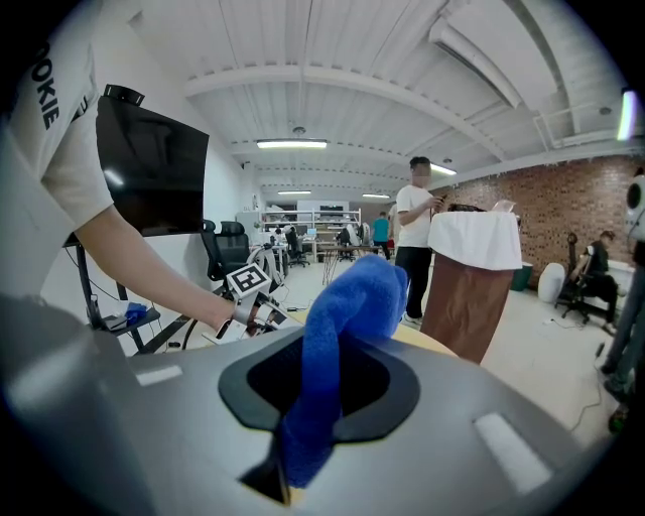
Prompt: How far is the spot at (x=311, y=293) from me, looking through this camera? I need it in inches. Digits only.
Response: 95.5

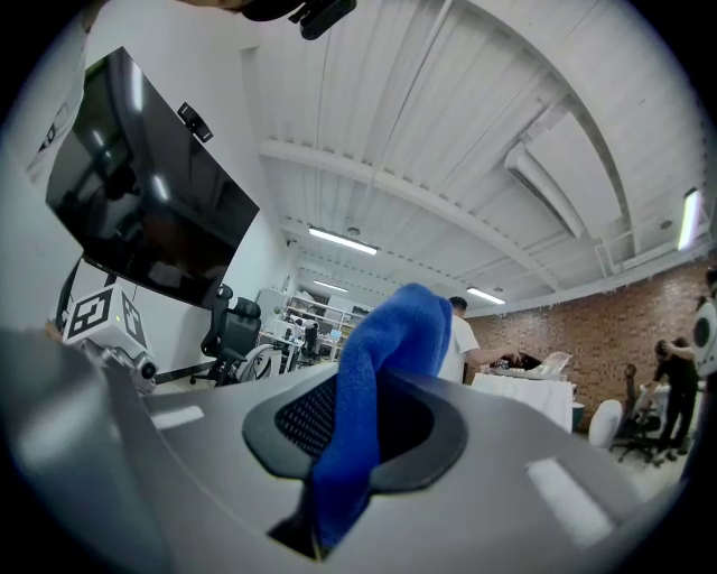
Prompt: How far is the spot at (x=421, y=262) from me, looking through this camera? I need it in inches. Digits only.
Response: 138.2

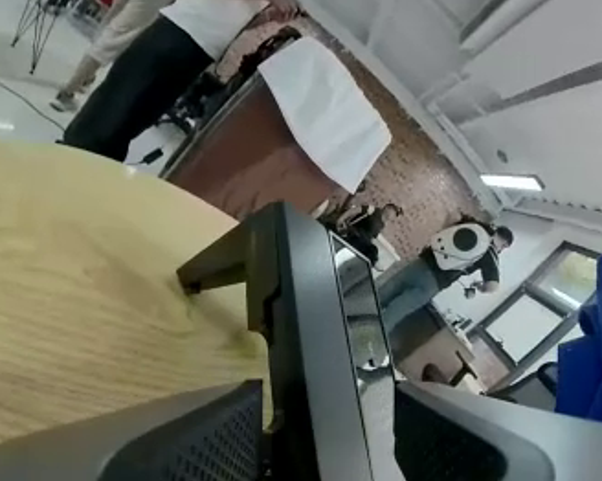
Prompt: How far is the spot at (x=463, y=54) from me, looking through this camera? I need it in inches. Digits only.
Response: 95.1

